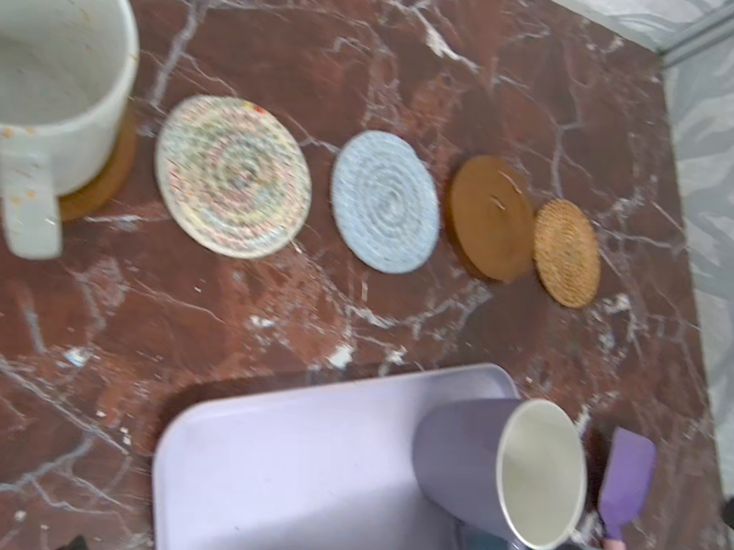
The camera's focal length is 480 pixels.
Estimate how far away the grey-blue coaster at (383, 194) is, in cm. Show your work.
True span ≈ 10.8 cm
Edge pixels: (385, 132), (385, 272)
Span in pixels = 272 - 132 = 140 px
Distance = focal length × true span / span in pixels = 480 × 10.8 / 140 = 37.0 cm
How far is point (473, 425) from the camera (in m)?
0.32
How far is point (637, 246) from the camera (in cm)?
57.1
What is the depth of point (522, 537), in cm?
29.3
